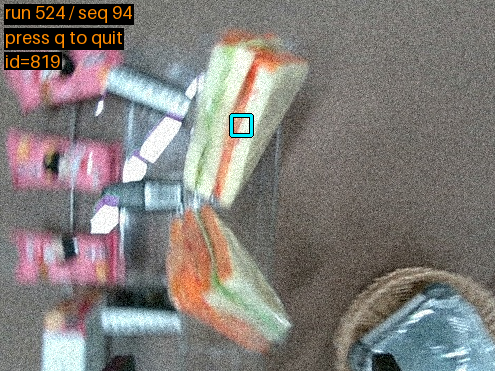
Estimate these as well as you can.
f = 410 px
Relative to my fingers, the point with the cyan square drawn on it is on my left.
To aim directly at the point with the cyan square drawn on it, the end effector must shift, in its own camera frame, up.
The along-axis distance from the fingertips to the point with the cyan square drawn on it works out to 15 centimetres.
